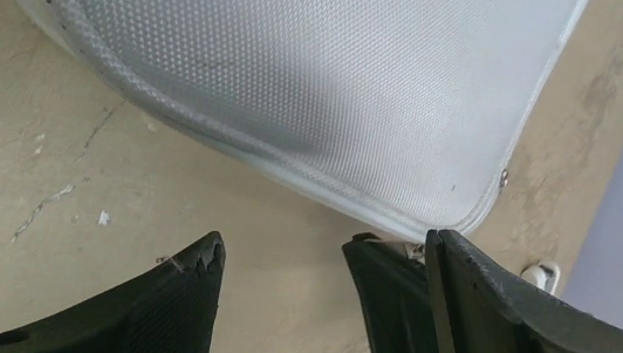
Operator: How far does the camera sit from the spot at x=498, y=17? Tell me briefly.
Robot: Looks like 0.204 m.
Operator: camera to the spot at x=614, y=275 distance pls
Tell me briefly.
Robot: About 0.652 m.
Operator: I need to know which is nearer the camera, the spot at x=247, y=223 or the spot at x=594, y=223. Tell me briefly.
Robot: Pretty sure it's the spot at x=247, y=223.
